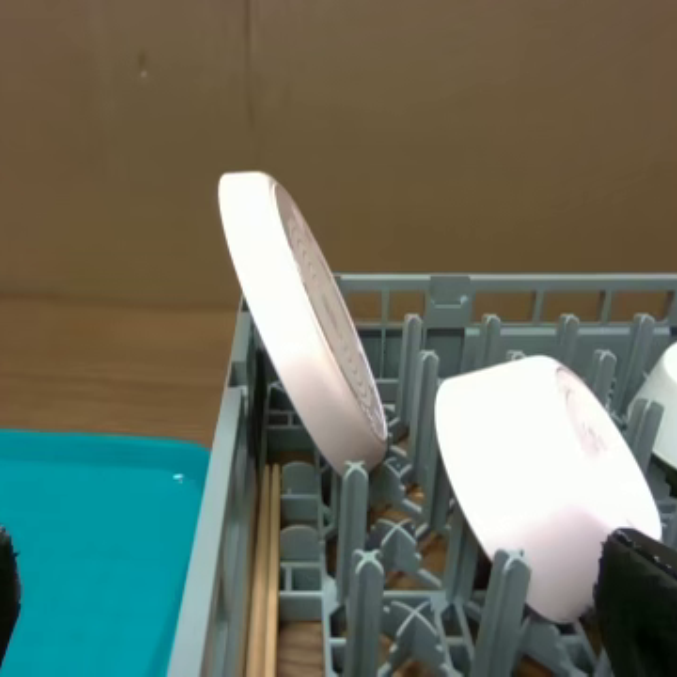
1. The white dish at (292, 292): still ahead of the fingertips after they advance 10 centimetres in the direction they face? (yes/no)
Yes
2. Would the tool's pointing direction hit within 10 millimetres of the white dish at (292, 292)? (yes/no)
No
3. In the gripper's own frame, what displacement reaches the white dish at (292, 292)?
Left: 0.7 centimetres, down: 2.0 centimetres and forward: 17.3 centimetres
